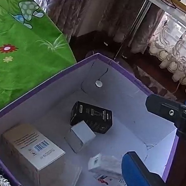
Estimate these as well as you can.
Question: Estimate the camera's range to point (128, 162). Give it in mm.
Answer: About 107 mm.

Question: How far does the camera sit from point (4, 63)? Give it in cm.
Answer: About 30.0 cm.

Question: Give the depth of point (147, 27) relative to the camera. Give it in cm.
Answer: 155.5 cm.

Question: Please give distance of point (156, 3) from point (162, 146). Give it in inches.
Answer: They're about 27.4 in apart.

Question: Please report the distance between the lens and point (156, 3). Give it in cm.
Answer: Maybe 81.2 cm.

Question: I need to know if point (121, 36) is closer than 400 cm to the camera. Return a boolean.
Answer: True

